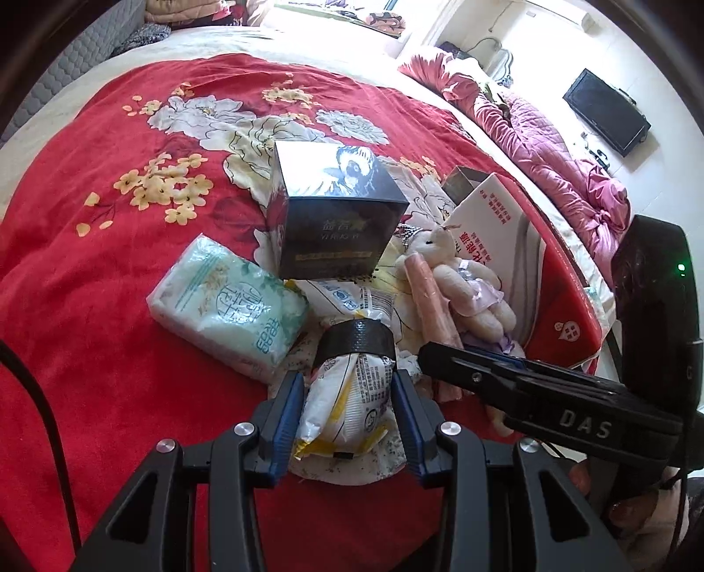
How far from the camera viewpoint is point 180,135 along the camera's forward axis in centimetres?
20.1

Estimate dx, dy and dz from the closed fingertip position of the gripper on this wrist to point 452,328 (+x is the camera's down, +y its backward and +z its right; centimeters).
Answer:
(-2.2, -2.1, 6.1)

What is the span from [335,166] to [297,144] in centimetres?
3.6

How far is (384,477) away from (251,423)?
0.081 meters

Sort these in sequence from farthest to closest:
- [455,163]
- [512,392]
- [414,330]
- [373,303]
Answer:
[455,163]
[414,330]
[373,303]
[512,392]

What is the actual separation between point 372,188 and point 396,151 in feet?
0.727

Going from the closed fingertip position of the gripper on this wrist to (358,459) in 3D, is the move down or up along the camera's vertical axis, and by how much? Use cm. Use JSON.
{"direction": "down", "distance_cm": 4.0}

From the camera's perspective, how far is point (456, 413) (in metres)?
0.165

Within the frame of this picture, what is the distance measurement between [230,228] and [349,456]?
0.541 feet

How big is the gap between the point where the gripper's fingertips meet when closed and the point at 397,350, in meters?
0.054

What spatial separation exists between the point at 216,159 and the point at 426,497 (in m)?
0.313

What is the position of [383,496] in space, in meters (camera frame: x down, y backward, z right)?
(0.106, -0.124, 0.019)

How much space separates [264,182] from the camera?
211 mm

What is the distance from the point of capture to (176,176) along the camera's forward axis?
6.73 inches

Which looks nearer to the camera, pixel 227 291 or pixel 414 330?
pixel 227 291

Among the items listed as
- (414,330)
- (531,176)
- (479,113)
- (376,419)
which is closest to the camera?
(376,419)

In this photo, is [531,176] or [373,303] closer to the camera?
[373,303]

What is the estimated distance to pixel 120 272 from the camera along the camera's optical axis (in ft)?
0.387

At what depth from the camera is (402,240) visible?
219mm

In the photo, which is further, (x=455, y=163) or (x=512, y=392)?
(x=455, y=163)

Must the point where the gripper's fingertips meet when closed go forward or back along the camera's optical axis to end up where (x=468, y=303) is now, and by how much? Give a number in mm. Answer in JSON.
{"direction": "forward", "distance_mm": 36}

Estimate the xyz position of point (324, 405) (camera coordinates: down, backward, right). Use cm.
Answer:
(3.9, -10.1, -1.0)

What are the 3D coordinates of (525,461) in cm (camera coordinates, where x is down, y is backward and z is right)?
(4.4, -5.6, 5.0)

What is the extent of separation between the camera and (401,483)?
13.1 cm

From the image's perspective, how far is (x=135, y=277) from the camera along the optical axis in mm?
122

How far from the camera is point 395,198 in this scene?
15.0 centimetres

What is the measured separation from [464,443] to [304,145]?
18.7 cm
